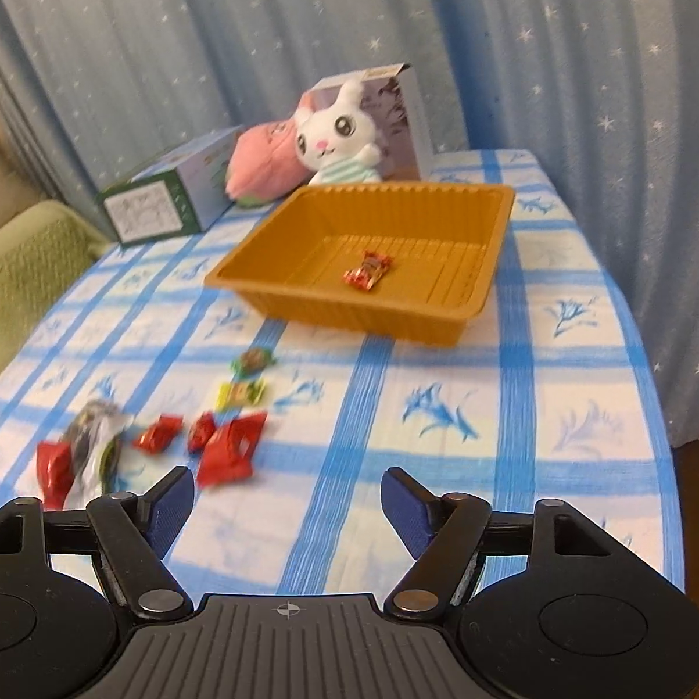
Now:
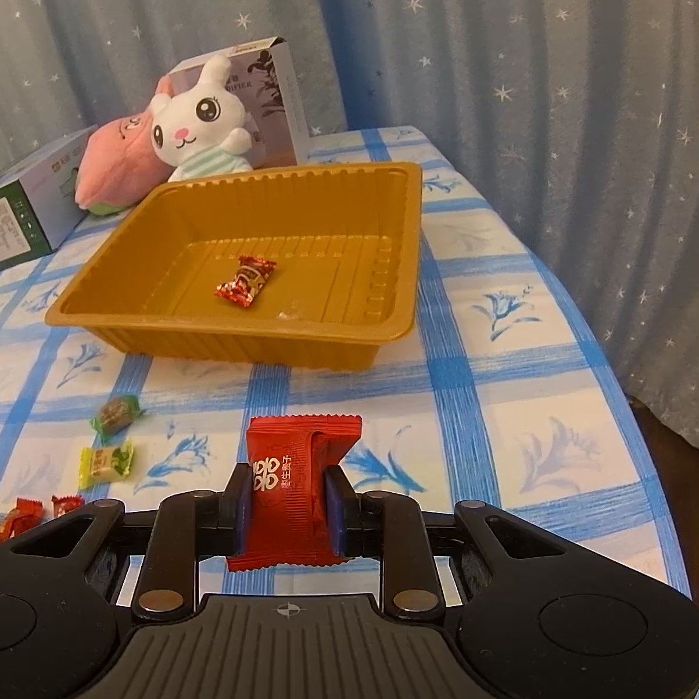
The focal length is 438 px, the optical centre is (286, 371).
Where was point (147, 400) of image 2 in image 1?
[280, 351]
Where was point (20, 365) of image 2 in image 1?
[171, 319]
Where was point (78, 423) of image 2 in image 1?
[220, 365]
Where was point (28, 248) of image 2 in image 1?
[179, 227]
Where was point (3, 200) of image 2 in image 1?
[160, 183]
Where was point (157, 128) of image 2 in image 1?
[300, 137]
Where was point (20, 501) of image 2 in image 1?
[163, 417]
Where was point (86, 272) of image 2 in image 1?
[239, 250]
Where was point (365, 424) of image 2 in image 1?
[443, 385]
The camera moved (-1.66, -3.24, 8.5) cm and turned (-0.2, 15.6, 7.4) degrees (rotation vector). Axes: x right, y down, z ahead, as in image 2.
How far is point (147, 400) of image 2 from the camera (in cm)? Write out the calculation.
Match in image 1: (280, 351)
Lens distortion: small
With the camera's turn undone = (280, 351) rotated by (0.2, -15.6, -7.4) degrees = (155, 358)
Shift in y = 358 - 400 = -42 px
Pixels from centre = 358 - 371 = -13 px
Depth = (focal length × move down - pixels from centre × move ahead) / shift = (438 × (-3.24) - (-13) × 8.5) / (-42) = (-1419.12 - (-110.5)) / (-42) = -1308.62 / (-42) = 31.2 cm
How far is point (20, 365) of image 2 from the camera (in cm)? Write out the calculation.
Match in image 1: (171, 319)
Lens distortion: too large to triangulate
Depth by eye ≈ 38.5 cm
